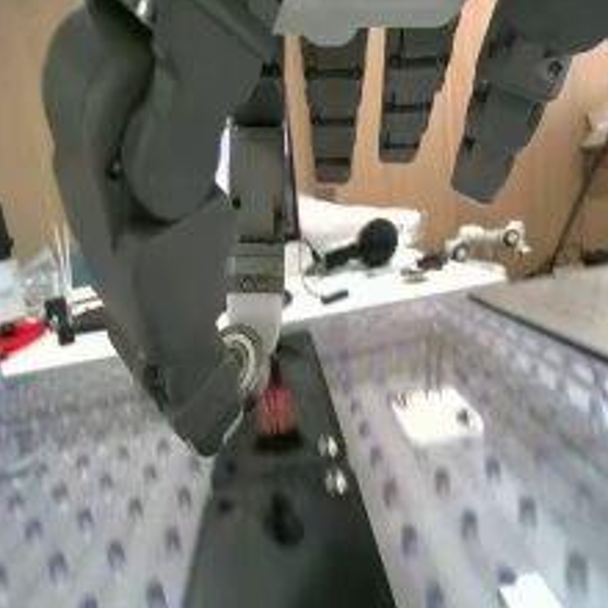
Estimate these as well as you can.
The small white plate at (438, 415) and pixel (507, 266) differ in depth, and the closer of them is the small white plate at (438, 415).
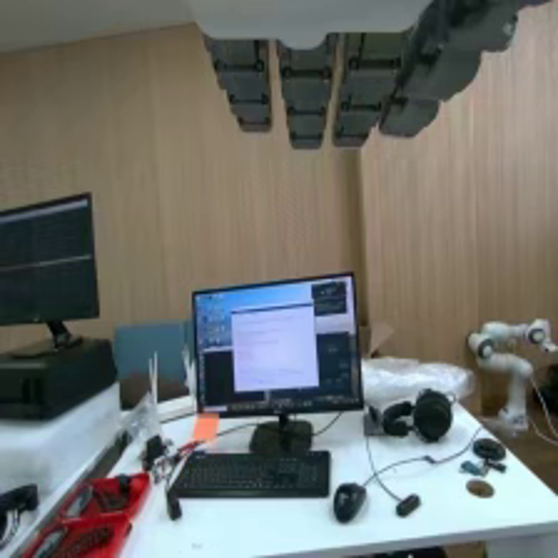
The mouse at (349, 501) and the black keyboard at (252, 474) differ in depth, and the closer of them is the mouse.
